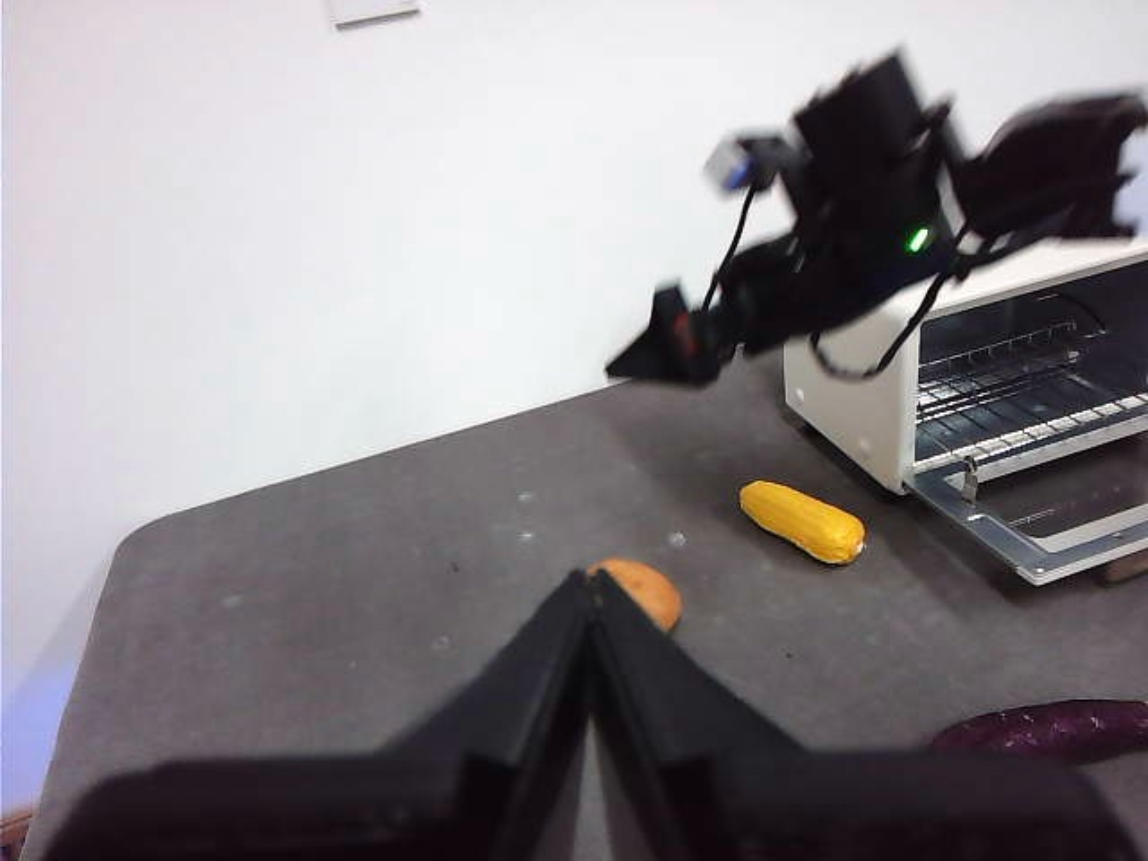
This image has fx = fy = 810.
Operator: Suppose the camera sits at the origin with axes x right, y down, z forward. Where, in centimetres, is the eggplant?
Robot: (29.3, 17.9, 48.7)
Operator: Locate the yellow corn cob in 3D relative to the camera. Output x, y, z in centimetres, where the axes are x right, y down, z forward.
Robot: (18.8, 7.6, 69.5)
